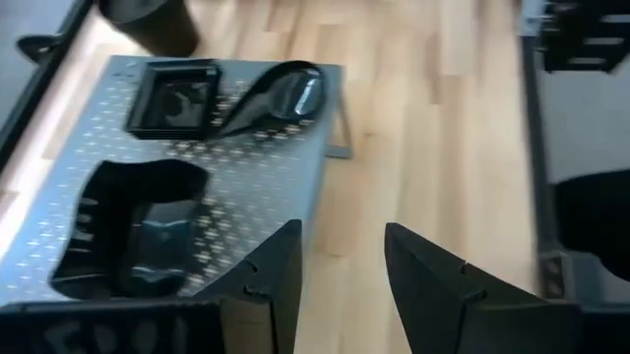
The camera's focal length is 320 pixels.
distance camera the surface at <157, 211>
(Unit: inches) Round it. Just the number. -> 9
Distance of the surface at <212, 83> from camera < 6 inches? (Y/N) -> N.
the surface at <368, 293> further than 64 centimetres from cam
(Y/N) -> N.
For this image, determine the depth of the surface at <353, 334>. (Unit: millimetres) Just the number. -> 330
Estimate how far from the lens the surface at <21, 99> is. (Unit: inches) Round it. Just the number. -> 21
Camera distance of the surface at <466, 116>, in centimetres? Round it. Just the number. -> 40
